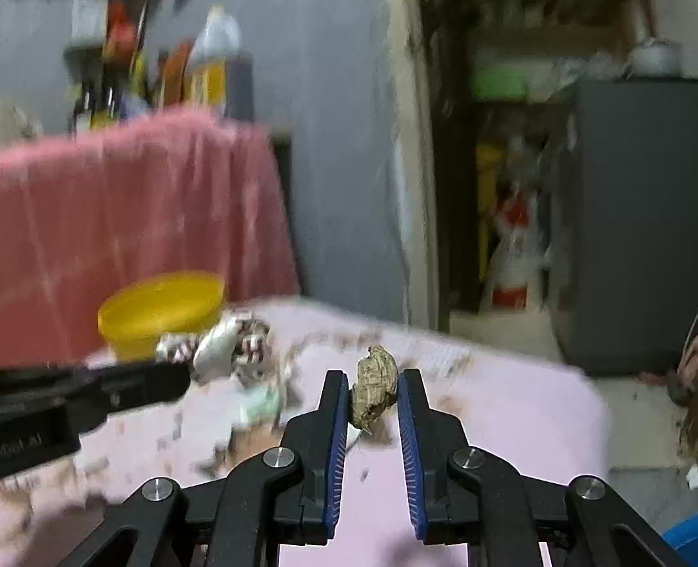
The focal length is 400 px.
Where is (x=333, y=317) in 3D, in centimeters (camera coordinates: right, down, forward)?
(-1.6, 3.4, 40.0)

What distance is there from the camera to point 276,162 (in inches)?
29.81

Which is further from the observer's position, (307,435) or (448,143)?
(448,143)

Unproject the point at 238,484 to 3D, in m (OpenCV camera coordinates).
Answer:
(-0.023, 0.041, 0.071)

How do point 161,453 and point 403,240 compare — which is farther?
point 403,240

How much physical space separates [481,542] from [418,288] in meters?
0.696

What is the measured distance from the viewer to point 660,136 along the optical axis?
71.3 cm

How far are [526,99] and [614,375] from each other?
1197 mm

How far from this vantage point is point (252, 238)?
619 millimetres

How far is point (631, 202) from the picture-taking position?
79.9 centimetres

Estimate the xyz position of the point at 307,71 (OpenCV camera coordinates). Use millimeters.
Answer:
(-81, -397, 669)

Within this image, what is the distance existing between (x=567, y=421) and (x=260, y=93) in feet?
2.487

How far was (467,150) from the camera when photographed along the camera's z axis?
1363mm

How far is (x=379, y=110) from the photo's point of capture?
0.651 m

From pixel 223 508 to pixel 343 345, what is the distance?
0.272 meters

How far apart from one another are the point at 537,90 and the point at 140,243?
1.793 m

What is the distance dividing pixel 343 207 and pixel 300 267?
160 millimetres

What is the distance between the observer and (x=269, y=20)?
65.9 cm

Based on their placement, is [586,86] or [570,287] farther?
[570,287]

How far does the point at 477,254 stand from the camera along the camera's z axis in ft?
4.852

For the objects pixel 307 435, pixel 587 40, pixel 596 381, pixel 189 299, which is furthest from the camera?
pixel 587 40

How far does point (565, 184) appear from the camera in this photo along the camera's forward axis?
1037mm

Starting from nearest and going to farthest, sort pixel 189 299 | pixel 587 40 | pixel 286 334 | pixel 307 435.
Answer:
pixel 307 435
pixel 286 334
pixel 189 299
pixel 587 40
